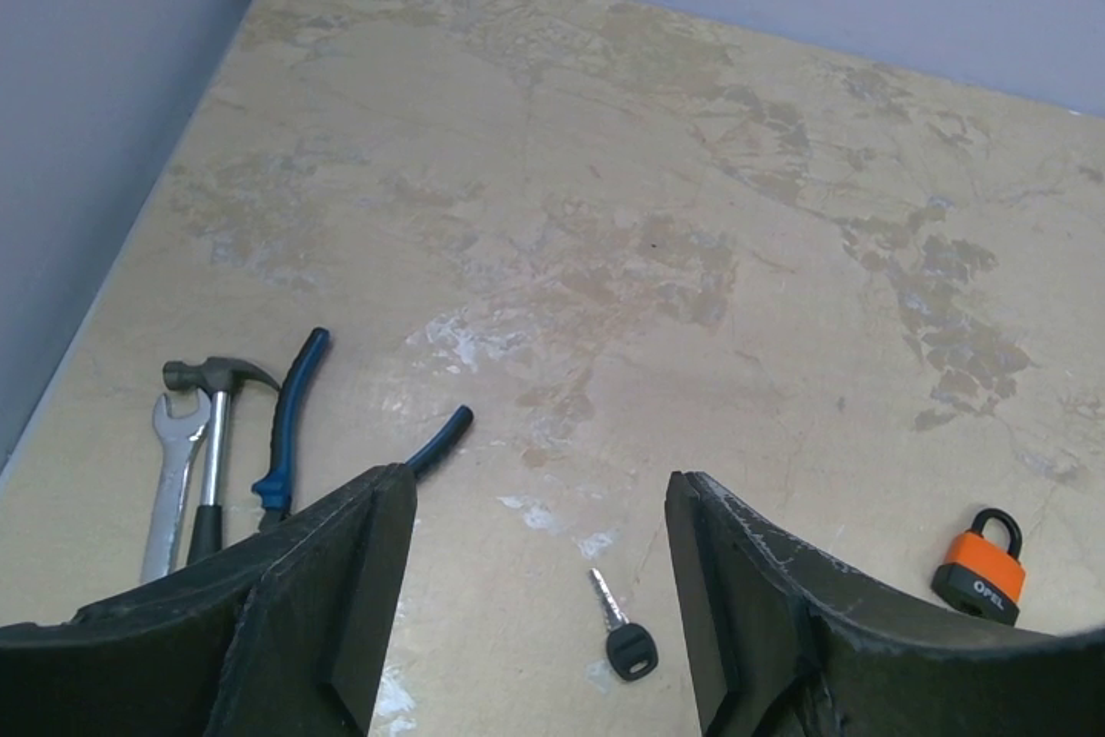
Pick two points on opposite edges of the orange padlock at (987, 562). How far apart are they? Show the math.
Physical size ≈ 4.7 cm
Endpoints: (949, 551), (1024, 574)
Apparent size = √((1024 − 949)² + (574 − 551)²) = 78 px
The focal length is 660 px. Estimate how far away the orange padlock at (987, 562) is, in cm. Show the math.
Depth = focal length × physical size / apparent size = 660 × 4.7 / 78 = 39.8 cm
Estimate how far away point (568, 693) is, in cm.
35.7
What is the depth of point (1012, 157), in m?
0.556
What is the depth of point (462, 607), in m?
0.366
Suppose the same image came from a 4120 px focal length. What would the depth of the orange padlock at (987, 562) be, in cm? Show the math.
Depth = focal length × physical size / apparent size = 4120 × 4.7 / 78 = 248.3 cm
